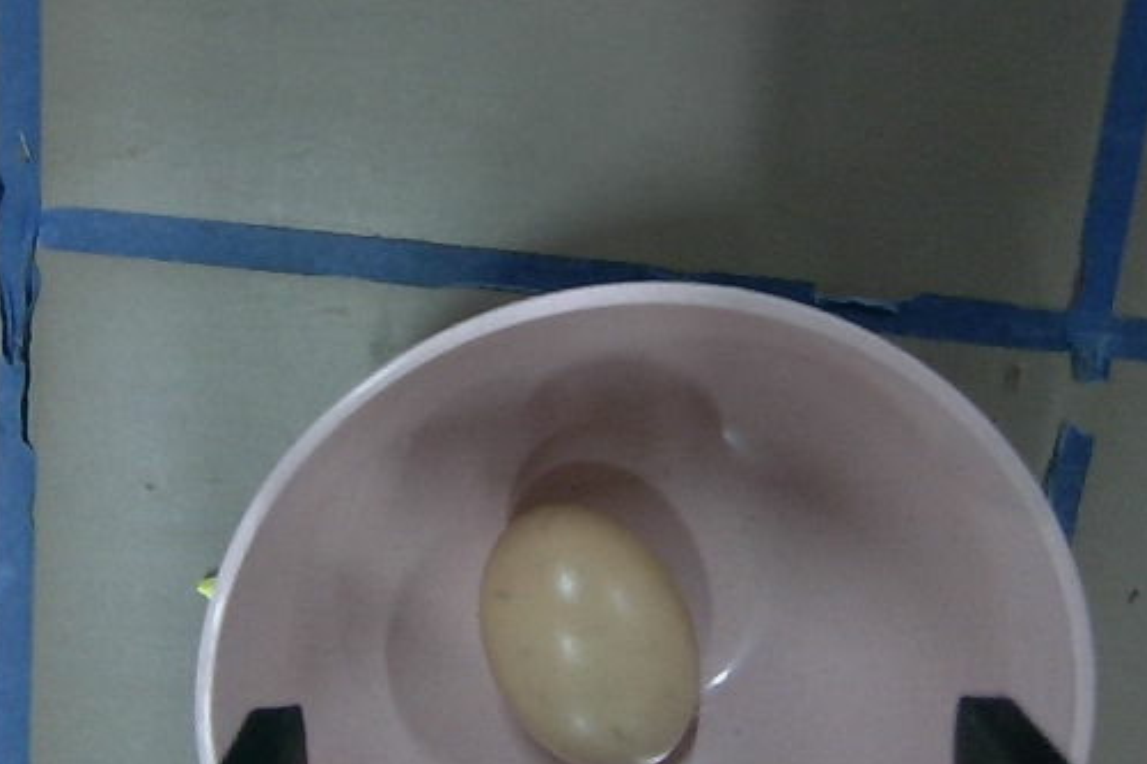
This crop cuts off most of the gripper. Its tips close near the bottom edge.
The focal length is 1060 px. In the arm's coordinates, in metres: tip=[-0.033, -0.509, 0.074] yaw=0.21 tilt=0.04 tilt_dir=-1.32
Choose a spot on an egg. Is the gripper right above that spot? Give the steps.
Egg: at (583, 611)
Spot straight below the gripper: (604, 601)
Offset right in the image ≈ -0.004 m
Offset up in the image ≈ -0.002 m
Image right, in the arm's axes = (cos(yaw), sin(yaw)) = (cos(0.21), sin(0.21)) = (0.978, 0.208)
Image up, in the arm's axes = (-sin(yaw), cos(yaw)) = (-0.208, 0.978)
Move = offset right × image right + offset up × image up = -0.004 × (0.978, 0.208) + (-0.002) × (-0.208, 0.978) = (-0.003, -0.003) m
New position = tip + move = (-0.033, -0.509) + (-0.003, -0.003) = (-0.036, -0.512) m
Distance to move = √((-0.003)² + (-0.003)²) = 0.004 m
Lined up (within 0.02 m)? 0.004 < 0.02, so yes
